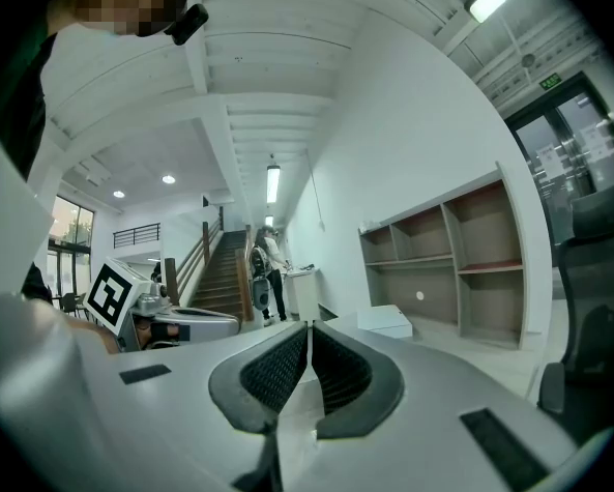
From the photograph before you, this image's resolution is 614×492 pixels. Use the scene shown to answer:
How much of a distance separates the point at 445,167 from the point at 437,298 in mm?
651

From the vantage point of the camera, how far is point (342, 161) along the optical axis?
1394mm

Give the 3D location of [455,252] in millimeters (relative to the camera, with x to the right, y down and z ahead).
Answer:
(570, 24, 467)

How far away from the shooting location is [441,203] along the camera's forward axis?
489 millimetres

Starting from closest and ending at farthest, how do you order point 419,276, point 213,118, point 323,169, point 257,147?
point 419,276
point 213,118
point 323,169
point 257,147

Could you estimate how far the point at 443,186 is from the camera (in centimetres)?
56.2

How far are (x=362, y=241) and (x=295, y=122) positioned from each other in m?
1.82

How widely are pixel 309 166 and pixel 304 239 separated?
1370mm

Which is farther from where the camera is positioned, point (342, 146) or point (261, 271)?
point (261, 271)

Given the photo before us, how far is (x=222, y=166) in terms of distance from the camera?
206.7 centimetres

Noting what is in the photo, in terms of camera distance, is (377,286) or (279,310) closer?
(377,286)

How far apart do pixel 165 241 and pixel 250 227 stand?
2381 mm

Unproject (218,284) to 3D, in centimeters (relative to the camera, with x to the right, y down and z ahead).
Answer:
(-215.7, 93.8, 349.9)

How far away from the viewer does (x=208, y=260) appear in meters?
4.29

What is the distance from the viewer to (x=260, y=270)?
2.37 metres

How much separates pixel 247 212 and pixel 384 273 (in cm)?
392.7

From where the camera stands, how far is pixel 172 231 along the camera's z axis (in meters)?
3.22

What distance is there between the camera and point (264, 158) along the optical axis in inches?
93.81

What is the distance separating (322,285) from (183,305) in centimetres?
290.6

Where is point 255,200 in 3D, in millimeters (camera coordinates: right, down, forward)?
(-1306, -1149, 3761)

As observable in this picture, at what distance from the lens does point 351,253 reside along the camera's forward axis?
1.49 metres

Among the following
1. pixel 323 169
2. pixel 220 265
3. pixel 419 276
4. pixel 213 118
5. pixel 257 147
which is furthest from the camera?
pixel 220 265

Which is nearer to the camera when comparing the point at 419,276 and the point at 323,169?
the point at 419,276
